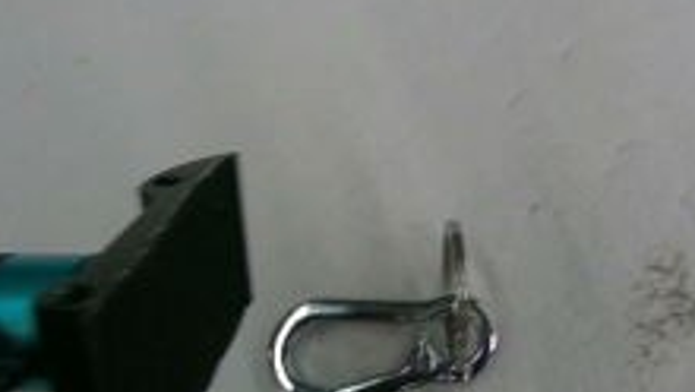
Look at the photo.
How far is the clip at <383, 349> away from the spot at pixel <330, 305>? 1.5 cm.
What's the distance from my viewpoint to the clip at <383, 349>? 15.1 cm.
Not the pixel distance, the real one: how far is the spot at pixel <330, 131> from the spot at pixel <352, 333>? 4.9 cm.
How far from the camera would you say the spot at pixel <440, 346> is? 14.8 cm.
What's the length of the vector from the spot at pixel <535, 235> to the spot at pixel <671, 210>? 3.3 cm.
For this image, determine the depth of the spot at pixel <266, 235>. 16.2 cm.
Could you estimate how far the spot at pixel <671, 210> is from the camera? 15.4 cm.
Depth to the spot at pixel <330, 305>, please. 15.4 cm.
